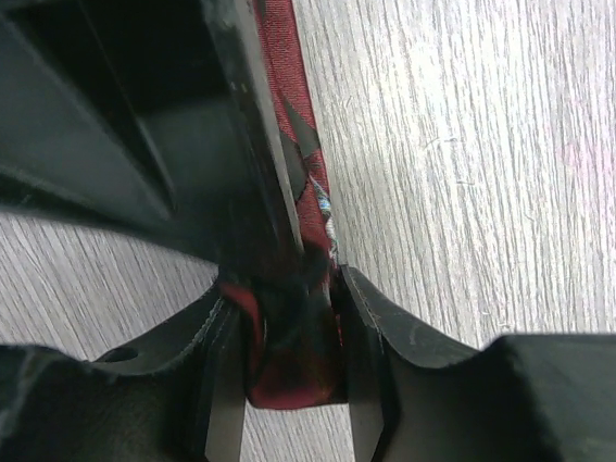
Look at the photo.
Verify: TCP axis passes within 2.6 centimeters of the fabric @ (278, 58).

no

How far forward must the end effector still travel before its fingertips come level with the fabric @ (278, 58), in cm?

I'd say 3.7 centimeters.

